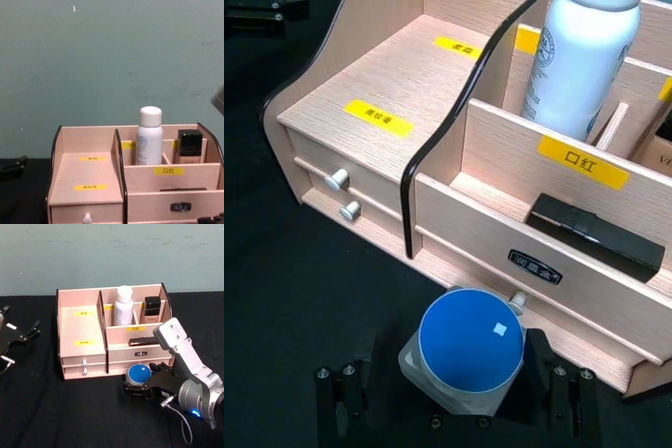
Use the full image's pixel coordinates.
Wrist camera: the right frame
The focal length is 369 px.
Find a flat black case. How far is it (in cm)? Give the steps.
Location: (595, 233)
Edges: (532, 207), (659, 267)
Span in the image = √((659 - 532)² + (267 - 207)²) = 140 px
Real span ≈ 7.6 cm
Depth = focal length · real span / span in the image = 369 · 7.6 / 140 = 20.0 cm
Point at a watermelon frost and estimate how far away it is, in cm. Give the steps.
Location: (471, 340)
Edges: (435, 401), (500, 297)
Span in the image = √((500 - 435)² + (401 - 297)²) = 123 px
Real span ≈ 6.8 cm
Depth = focal length · real span / span in the image = 369 · 6.8 / 123 = 20.4 cm
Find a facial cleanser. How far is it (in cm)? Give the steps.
Location: (582, 65)
Edges: (537, 46), (616, 72)
Span in the image = √((616 - 537)² + (72 - 46)²) = 83 px
Real span ≈ 4.1 cm
Depth = focal length · real span / span in the image = 369 · 4.1 / 83 = 18.2 cm
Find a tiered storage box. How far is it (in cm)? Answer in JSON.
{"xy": [417, 84], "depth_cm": 26.2}
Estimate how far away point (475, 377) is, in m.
0.175
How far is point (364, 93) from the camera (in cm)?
25.5
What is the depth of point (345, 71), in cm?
27.0
